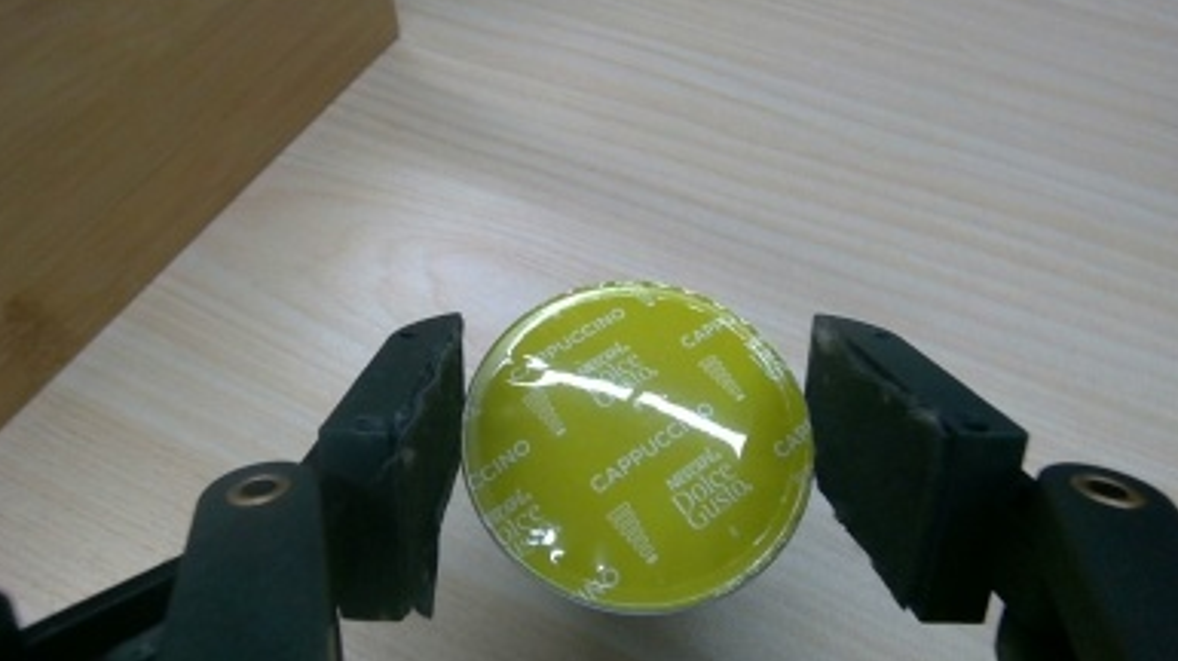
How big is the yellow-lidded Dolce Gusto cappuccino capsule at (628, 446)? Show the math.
Real span ≈ 4.4 cm
Endpoints: (466, 446), (812, 446)
Span in pixels = 812 - 466 = 346 px
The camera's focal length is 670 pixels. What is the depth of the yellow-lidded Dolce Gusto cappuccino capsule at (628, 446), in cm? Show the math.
Distance from the camera = focal length × real span / span in pixels = 670 × 4.4 / 346 = 8.5 cm
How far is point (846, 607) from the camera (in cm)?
13.5
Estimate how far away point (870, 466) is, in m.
0.082
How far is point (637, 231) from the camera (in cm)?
19.0
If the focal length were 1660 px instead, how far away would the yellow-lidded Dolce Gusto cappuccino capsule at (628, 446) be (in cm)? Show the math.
Distance from the camera = focal length × real span / span in pixels = 1660 × 4.4 / 346 = 21.1 cm
